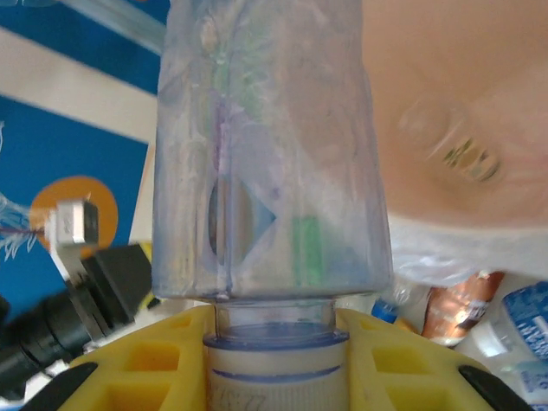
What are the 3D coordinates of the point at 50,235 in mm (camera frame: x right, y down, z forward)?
(-198, 27, 299)

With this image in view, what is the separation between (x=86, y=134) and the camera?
66.6 centimetres

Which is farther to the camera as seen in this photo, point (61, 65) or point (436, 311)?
point (61, 65)

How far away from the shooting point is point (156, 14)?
697 mm

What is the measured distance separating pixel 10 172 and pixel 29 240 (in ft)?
0.40

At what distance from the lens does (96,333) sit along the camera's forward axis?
26.2cm

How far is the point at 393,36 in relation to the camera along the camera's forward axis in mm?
304

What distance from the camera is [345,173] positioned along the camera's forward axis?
8.1 cm

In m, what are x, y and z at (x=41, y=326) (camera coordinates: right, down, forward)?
(-0.193, 0.101, 0.279)

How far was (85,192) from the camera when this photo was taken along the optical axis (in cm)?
67.0

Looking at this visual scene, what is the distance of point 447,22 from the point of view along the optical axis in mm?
284

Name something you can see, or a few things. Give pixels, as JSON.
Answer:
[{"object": "clear bottle", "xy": [270, 153]}]

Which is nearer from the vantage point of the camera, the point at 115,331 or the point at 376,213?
the point at 376,213

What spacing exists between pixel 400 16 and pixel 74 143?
61.7 cm

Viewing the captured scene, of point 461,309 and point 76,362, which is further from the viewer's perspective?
point 461,309

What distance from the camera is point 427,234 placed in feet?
0.49

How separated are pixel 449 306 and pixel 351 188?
338 millimetres

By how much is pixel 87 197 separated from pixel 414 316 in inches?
24.42
